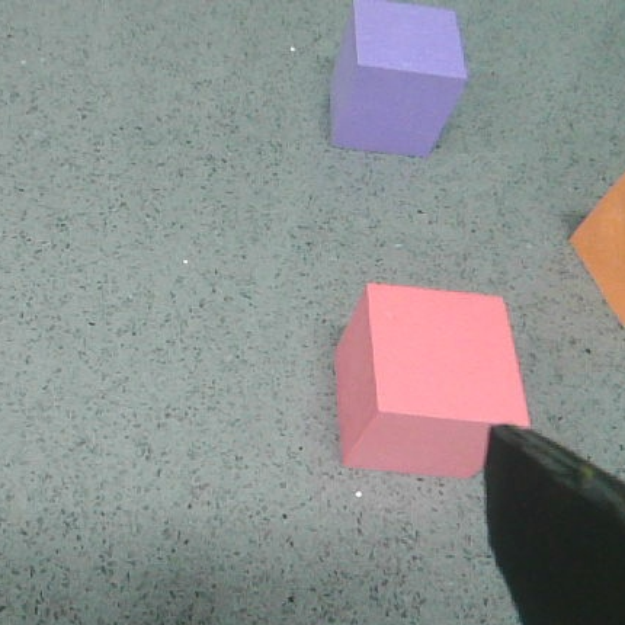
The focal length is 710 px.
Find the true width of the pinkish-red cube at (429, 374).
The pinkish-red cube at (429, 374) is roughly 8.4 cm across.
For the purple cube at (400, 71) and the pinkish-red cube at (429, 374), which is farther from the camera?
Between the purple cube at (400, 71) and the pinkish-red cube at (429, 374), the object deeper in the scene is the purple cube.
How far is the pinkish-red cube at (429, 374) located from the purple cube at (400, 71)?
A straight line from the pinkish-red cube at (429, 374) to the purple cube at (400, 71) would be 18.6 cm long.
